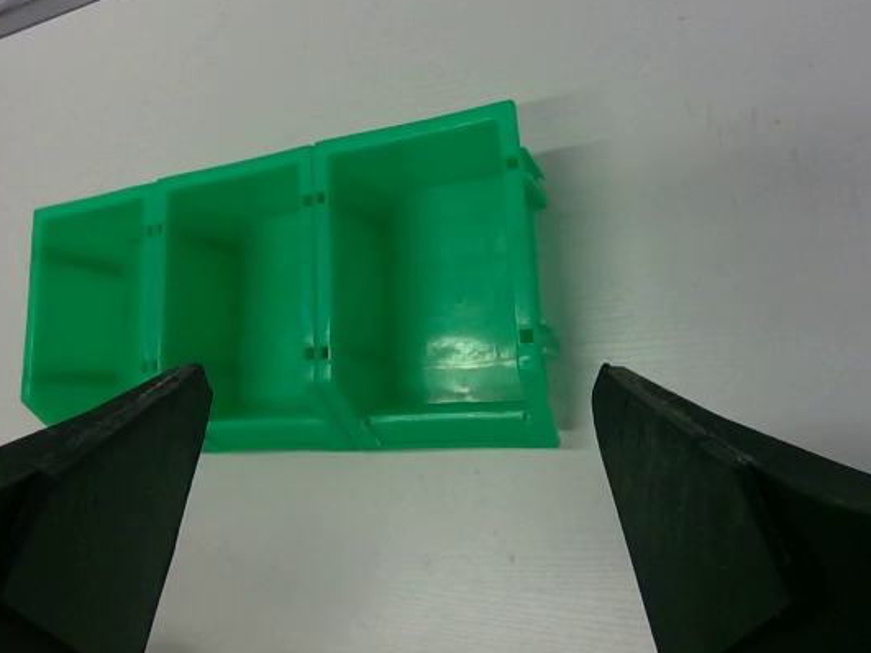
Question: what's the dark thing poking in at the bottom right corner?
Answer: a gripper finger

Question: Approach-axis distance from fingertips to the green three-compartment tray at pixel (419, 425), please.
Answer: 9.8 cm along the approach axis.

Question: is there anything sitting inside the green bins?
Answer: no, the green bins are empty.

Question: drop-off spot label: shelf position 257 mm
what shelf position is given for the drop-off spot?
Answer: 257 mm

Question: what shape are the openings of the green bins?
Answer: roughly rectangular

